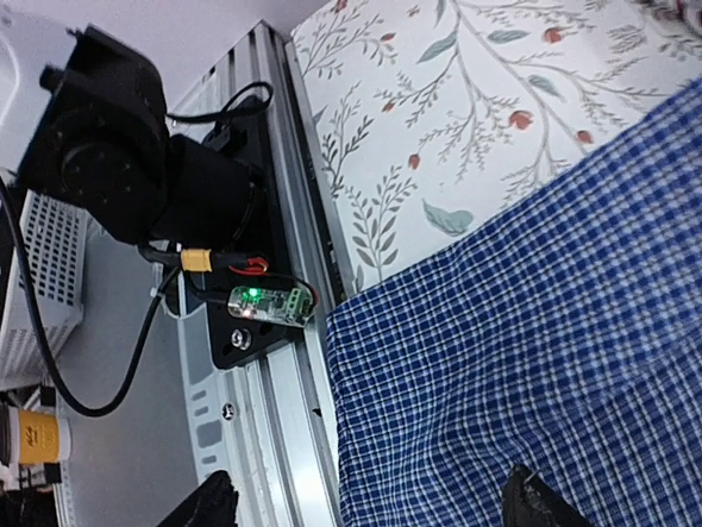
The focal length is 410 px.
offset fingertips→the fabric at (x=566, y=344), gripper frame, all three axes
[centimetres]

right 7.0 centimeters / up 1.2 centimeters / forward 4.5 centimeters

